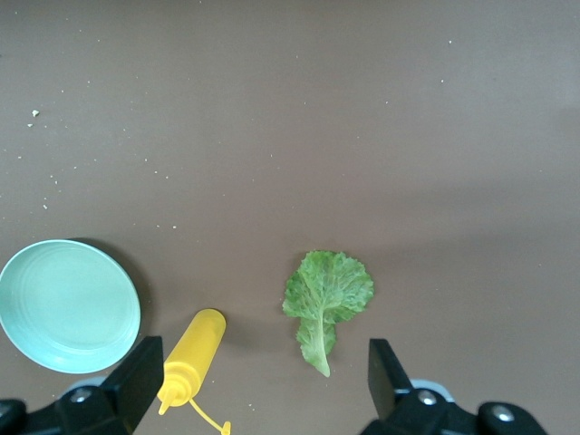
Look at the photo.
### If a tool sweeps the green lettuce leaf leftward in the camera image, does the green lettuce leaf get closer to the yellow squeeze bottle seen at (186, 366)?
Yes

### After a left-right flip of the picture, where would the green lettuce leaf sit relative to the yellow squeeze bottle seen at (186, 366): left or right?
Left

